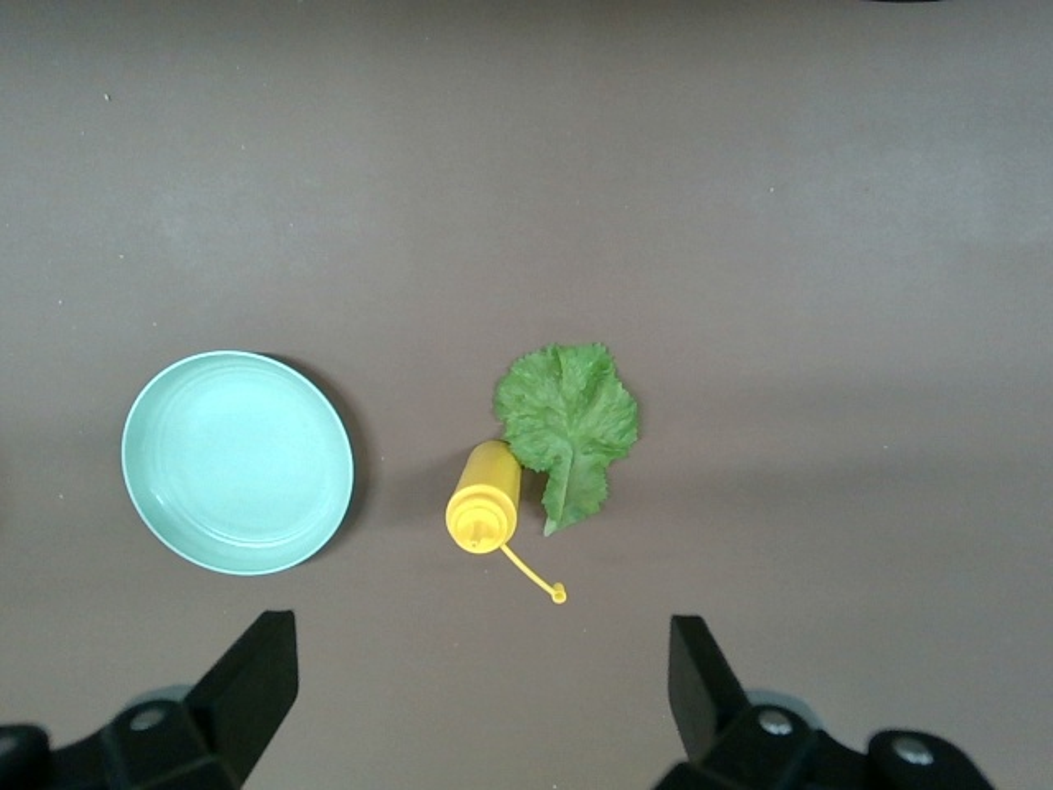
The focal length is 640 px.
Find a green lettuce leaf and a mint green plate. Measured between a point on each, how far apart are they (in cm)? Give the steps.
Green lettuce leaf: pixel (565, 407), depth ≈ 53.9 cm
Mint green plate: pixel (236, 448), depth ≈ 55.6 cm
Difference across the image ≈ 29.0 cm
Depth difference = 55.6 - 53.9 = 1.7 cm
Straight-line distance = √(difference across the image² + depth difference²) = √(29.0² + 1.7²) = 29.0 cm
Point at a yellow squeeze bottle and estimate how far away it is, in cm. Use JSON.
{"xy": [484, 502], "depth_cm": 41.5}
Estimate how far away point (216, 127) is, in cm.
51.4
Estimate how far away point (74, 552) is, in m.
0.582
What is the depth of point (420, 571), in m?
0.582
